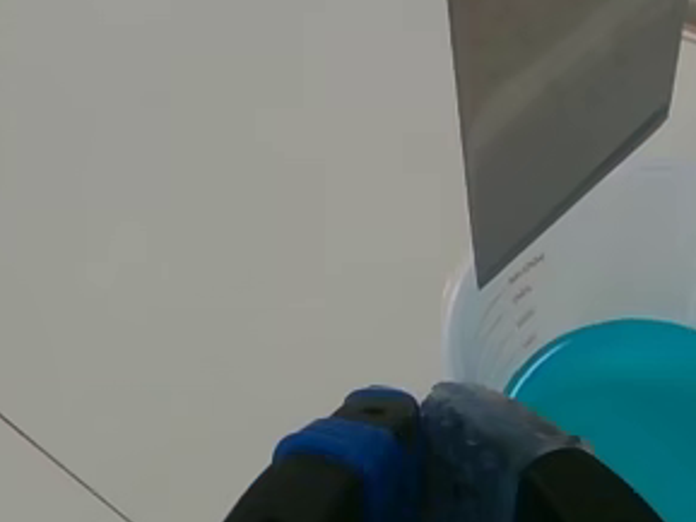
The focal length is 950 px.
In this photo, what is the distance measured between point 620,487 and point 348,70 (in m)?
0.299

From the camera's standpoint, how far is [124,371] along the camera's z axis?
0.322m

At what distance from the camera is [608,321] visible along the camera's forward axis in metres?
0.265

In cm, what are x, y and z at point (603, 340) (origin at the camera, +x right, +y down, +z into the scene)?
(7.1, 2.2, 26.5)

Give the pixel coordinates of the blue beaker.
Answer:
(687, 390)

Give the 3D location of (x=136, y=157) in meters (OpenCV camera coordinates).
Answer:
(-0.083, -0.040, 0.377)

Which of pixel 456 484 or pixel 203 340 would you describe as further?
pixel 203 340

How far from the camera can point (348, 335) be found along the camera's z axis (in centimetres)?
31.2

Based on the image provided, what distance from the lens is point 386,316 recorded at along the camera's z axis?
0.313m

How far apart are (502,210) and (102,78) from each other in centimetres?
30.0

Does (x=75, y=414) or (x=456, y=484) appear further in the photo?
(x=75, y=414)

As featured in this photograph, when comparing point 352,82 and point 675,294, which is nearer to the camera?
point 675,294

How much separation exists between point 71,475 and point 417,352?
0.121m

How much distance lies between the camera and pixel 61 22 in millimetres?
432

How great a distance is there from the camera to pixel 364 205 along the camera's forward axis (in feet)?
1.120

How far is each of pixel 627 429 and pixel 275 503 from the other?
7.20 inches

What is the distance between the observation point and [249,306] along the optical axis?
0.327m

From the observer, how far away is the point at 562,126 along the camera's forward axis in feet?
0.462
